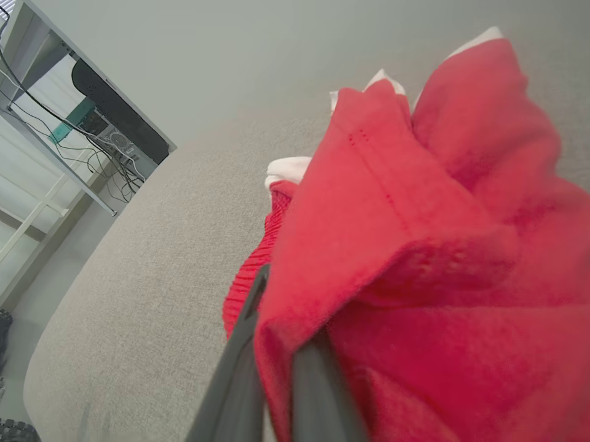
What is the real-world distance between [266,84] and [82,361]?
0.596m

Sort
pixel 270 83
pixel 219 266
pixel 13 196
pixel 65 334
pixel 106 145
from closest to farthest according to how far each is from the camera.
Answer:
pixel 219 266 < pixel 65 334 < pixel 270 83 < pixel 106 145 < pixel 13 196

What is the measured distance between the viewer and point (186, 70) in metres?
0.660

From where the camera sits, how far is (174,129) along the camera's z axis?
82.2 centimetres

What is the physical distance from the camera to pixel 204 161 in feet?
1.409

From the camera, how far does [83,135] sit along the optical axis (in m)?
1.270

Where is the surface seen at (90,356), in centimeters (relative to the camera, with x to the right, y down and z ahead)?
(-19.1, 12.8, 26.7)

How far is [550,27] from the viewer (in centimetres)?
21.7

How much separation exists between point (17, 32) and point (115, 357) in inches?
38.82

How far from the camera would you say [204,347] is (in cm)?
19.2

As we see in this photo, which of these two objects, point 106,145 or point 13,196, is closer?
point 106,145

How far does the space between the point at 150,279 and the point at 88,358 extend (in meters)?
0.093

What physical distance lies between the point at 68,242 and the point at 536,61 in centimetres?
209.2

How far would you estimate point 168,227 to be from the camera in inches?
13.25

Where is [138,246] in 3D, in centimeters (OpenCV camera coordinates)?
(-19.1, 3.1, 35.8)

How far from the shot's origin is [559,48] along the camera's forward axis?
0.200 metres

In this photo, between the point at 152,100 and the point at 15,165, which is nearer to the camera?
the point at 152,100

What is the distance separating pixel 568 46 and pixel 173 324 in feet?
1.082

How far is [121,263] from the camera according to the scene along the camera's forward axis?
355mm

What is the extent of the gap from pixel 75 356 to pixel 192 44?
59.4cm

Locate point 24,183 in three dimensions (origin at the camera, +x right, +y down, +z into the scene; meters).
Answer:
(-1.557, -0.218, 1.604)

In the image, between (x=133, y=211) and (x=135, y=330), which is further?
(x=133, y=211)

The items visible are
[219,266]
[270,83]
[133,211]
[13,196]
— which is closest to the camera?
[219,266]
